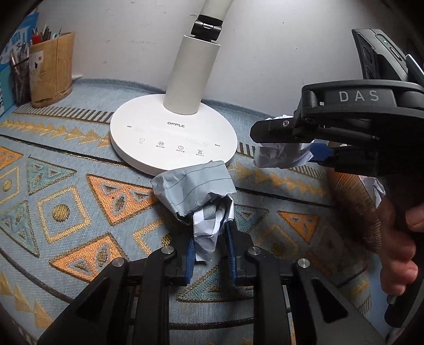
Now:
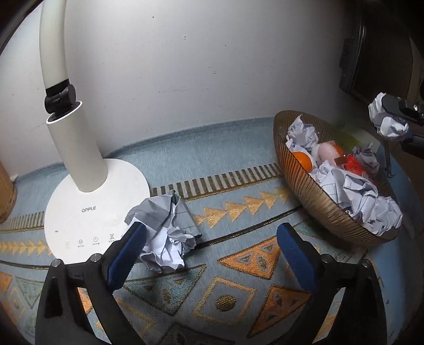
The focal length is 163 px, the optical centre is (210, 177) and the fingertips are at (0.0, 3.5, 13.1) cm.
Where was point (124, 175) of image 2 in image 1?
[214, 118]
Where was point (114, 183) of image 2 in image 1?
[204, 118]
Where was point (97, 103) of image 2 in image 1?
[220, 56]
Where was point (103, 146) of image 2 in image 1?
[204, 90]
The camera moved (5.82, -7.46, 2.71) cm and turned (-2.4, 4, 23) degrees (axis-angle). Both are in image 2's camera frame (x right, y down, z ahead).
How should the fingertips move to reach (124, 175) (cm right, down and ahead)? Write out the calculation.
In image 1: (214, 118)
Lens distortion: noticeable, but triangulation still works here
Without the rotation = (214, 118) rotated by (2.4, -4, -23) degrees = (178, 115)
Shift in y = 115 - 175 = -60 px
Pixels from centre = 115 - 177 = -62 px
Depth = (focal length × move down - pixels from centre × move ahead) / shift = (163 × (-7.46) - (-62) × 2.71) / (-60) = (-1215.98 - (-168.02)) / (-60) = -1047.96 / (-60) = 17.5 cm
Right of the camera ≈ -10.2 cm
Down from the camera ≈ -0.2 cm
From the fingertips = (right, down, depth) - fingertips = (-10.2, -0.2, 17.5) - (0.0, 3.5, 13.1) = (-10.2, -3.7, 4.4) cm
Between the fingers? no
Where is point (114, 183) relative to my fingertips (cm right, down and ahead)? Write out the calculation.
In image 1: (204, 118)
Lens distortion: noticeable, but triangulation still works here
Without the rotation = (204, 118) rotated by (2.4, -4, -23) degrees = (168, 119)
Shift in y = 119 - 183 = -64 px
Pixels from centre = 119 - 177 = -58 px
Depth = (focal length × move down - pixels from centre × move ahead) / shift = (163 × (-7.46) - (-58) × 2.71) / (-64) = (-1215.98 - (-157.18)) / (-64) = -1058.8 / (-64) = 16.5 cm
Right of the camera ≈ -11.1 cm
Down from the camera ≈ 0.7 cm
From the fingertips = (right, down, depth) - fingertips = (-11.1, 0.7, 16.5) - (0.0, 3.5, 13.1) = (-11.1, -2.8, 3.4) cm
Between the fingers? no
